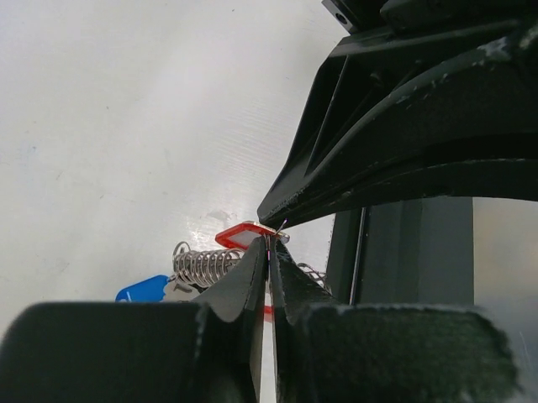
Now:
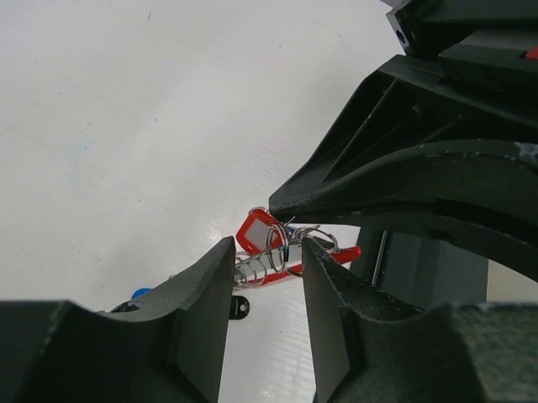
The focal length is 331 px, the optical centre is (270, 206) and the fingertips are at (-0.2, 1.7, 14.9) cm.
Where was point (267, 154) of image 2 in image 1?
[234, 130]
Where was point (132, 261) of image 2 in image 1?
[103, 261]
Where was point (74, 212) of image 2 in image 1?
[32, 218]
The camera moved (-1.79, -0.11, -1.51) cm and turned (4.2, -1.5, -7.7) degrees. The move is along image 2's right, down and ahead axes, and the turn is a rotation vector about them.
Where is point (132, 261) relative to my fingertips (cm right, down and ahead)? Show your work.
Match in image 1: (103, 261)
Lens distortion: small
With the camera's turn undone = (103, 261) rotated by (-4.2, 1.5, 7.7) degrees = (104, 263)
Disparity in x = 104 - 132 = -28 px
Pixels from centre = 104 - 270 = -166 px
Depth = (focal length * move right - pixels from centre * move ahead) / disparity = (331 * (-1.79) - (-166) * (-1.51)) / (-28) = (-592.49 - 250.66) / (-28) = -843.15 / (-28) = 30.1 cm
Right of the camera ~ -12.7 cm
Down from the camera ~ 5.0 cm
Offset = (right, down, depth) - fingertips = (-12.7, 5.0, 30.1) - (-0.2, 1.7, 14.9) = (-12.5, 3.3, 15.2) cm
Is that point where the fingertips would close? no
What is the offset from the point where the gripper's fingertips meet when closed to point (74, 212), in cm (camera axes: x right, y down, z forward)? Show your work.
Match in image 1: (32, 218)
Lens distortion: small
With the camera's turn undone = (32, 218) rotated by (-4.2, 1.5, 7.7) degrees = (43, 211)
Disparity in x = 43 - 74 = -31 px
Pixels from centre = 43 - 270 = -227 px
Depth = (focal length * move right - pixels from centre * move ahead) / disparity = (331 * (-1.79) - (-227) * (-1.51)) / (-31) = (-592.49 - 342.77) / (-31) = -935.26 / (-31) = 30.2 cm
Right of the camera ~ -18.2 cm
Down from the camera ~ 0.6 cm
Offset = (right, down, depth) - fingertips = (-18.2, 0.6, 30.2) - (-0.2, 1.7, 14.9) = (-18.0, -1.1, 15.3) cm
Is that point where the fingertips would close? no
